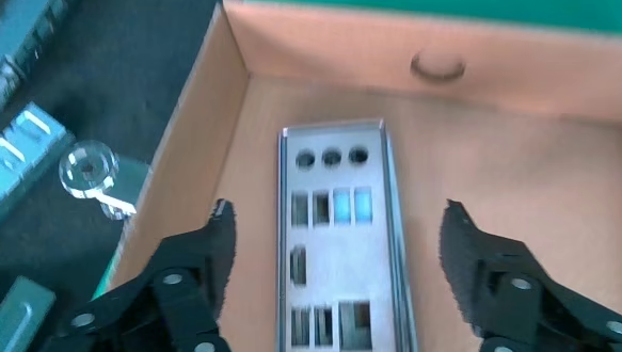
(1) Calculate the distance from the box at pixel (524, 72) to pixel (250, 228).
Solution: Around 13.0 cm.
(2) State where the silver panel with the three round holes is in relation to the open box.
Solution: The silver panel is inside the open box.
(3) Of the two, pixel (560, 203) and pixel (20, 206), which one is farther back?
Solution: Pixel (20, 206).
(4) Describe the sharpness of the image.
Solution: The image is somewhat soft and blurry, with little fine detail.
(5) depth from camera for the box at pixel (524, 72)
Solution: Around 18.3 cm.
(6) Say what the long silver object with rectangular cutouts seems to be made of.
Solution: It seems to be made of shiny metal.
(7) Estimate how far from the lens pixel (33, 257) is.
Solution: Around 27.3 cm.
